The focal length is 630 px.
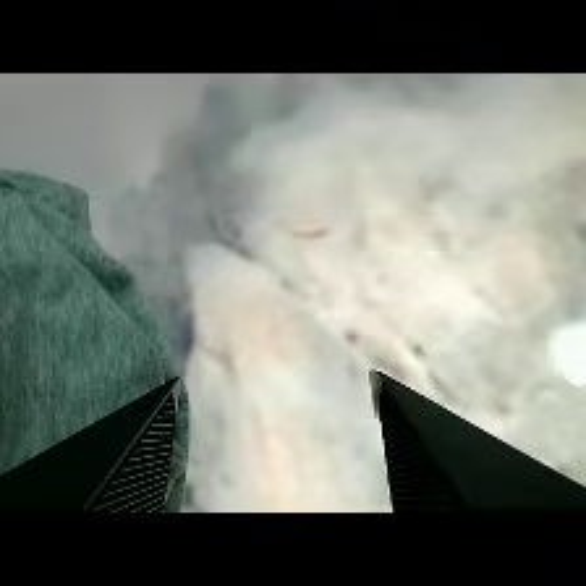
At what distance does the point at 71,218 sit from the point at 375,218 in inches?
4.27

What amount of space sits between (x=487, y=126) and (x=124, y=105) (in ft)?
0.461

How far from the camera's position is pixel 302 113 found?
0.241 m

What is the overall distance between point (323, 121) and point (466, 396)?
0.114 m

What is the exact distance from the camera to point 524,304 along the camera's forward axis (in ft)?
0.661

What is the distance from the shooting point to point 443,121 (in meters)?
0.224

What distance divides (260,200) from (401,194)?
0.168 feet

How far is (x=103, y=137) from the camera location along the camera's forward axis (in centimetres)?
24.9

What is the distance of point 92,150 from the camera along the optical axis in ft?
0.810

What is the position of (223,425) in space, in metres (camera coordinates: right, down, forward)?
(-0.016, 0.039, 0.200)

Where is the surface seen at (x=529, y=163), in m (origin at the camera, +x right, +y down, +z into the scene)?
(0.086, -0.047, 0.211)

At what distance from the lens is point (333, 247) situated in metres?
0.224

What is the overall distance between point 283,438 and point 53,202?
0.118 meters

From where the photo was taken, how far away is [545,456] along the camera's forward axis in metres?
0.189

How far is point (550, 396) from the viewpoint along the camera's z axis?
19.3 cm

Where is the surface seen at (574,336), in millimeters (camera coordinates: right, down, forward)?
(93, 10, 195)

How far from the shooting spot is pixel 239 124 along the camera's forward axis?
0.246 metres

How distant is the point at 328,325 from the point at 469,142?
81 millimetres
